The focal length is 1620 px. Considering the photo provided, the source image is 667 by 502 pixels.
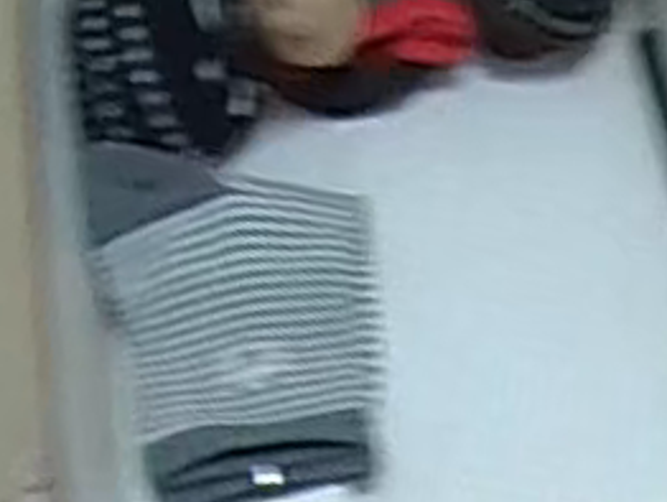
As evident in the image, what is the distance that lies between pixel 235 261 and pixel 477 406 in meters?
0.096

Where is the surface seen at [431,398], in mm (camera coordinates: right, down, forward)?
(32, 49, 537)

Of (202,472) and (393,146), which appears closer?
(202,472)

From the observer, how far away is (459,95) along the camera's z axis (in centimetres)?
59.9

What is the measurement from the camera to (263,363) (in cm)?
53.4

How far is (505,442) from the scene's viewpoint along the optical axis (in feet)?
1.737

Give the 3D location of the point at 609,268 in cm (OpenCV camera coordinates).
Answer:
(9.6, 0.6, 56.0)

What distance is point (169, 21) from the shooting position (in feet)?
1.841

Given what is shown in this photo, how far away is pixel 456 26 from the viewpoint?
1.904 ft

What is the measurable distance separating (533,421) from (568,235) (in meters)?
0.072

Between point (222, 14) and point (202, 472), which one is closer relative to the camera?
point (202, 472)

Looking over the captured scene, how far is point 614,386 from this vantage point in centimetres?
53.8

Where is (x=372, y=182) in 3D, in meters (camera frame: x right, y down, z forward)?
(0.014, -0.025, 0.576)

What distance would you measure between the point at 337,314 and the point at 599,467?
100 mm

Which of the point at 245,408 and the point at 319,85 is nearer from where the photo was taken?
the point at 245,408

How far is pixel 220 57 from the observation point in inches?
22.31

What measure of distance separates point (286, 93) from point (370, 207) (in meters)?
0.051

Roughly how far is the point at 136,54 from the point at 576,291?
0.565 feet

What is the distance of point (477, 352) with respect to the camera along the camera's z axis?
0.546m

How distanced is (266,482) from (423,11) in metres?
0.179

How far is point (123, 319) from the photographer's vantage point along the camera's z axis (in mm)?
544
